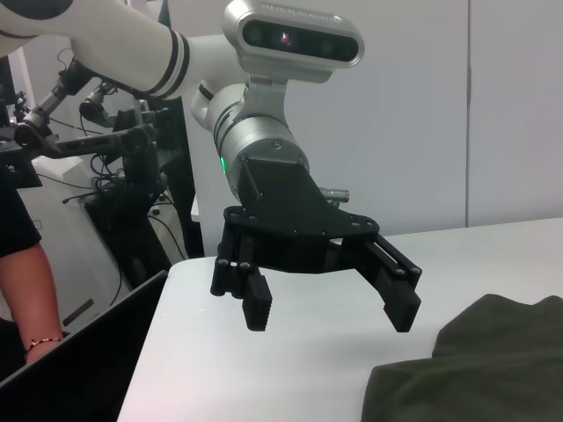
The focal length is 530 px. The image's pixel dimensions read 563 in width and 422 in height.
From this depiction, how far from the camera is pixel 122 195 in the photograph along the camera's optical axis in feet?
4.860

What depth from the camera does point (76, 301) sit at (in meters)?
1.621

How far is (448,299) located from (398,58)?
0.331m

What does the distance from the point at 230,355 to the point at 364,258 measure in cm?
23.8

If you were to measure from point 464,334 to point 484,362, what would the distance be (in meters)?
0.047

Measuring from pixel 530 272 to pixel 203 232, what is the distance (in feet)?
1.439

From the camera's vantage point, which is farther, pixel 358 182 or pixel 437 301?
pixel 358 182

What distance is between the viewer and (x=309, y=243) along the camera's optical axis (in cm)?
30.0

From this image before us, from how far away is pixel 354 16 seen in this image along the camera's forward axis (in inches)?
27.13

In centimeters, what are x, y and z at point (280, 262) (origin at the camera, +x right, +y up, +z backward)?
(-0.4, -2.9, -30.4)

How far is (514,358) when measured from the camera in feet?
1.474

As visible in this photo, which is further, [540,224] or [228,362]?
[540,224]

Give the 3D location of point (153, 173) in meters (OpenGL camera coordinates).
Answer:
(-0.359, 0.105, -1.444)

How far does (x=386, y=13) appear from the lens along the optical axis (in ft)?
2.267

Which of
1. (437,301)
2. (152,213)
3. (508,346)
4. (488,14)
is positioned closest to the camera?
(508,346)

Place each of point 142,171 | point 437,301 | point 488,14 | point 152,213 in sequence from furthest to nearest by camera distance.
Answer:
point 152,213 → point 142,171 → point 488,14 → point 437,301

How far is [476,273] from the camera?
61.8 cm

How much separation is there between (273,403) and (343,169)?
401 millimetres

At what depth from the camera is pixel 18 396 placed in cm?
50.3

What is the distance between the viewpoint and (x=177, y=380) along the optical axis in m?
0.473

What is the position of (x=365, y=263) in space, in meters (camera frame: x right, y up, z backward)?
(0.047, -0.030, -0.315)

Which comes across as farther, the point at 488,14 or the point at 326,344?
the point at 488,14

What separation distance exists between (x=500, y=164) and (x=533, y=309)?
301mm
